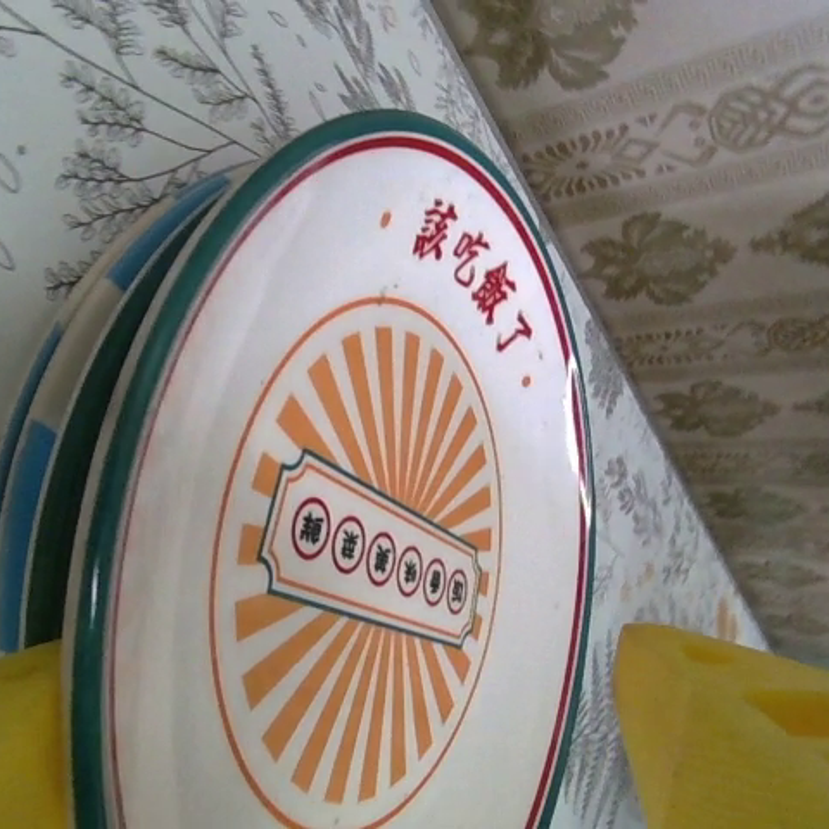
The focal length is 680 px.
Operator: Please estimate how far the green-rimmed plate located at <334, 553> lies ahead of the gripper tips along its pointing axis. Measure in centimetres. Format: JSON
Robot: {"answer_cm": 4.9}
Operator: How far to the left or right of where the gripper is pointing is the green-rimmed plate located at <334, 553>? Measure in centimetres. Format: JSON Positive means right.
Robot: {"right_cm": -0.5}
